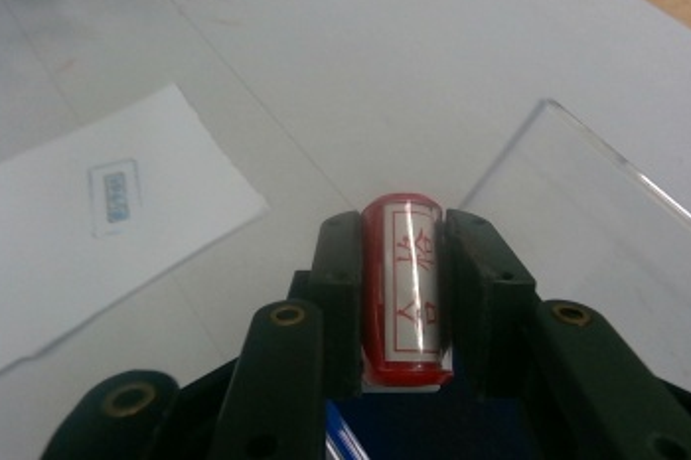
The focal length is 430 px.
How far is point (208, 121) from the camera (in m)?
0.247
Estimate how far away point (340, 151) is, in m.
0.242
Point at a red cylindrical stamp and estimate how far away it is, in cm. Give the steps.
Location: (403, 346)
Edge pixels: (397, 194), (409, 385)
Span in the image = sqrt((409 - 397)^2 + (385 - 194)^2) = 191 px
True span ≈ 4.1 cm
Distance from the camera = focal length * true span / span in the image = 430 * 4.1 / 191 = 9.2 cm
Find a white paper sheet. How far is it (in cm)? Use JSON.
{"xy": [76, 220], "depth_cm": 21.1}
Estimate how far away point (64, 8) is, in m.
0.286
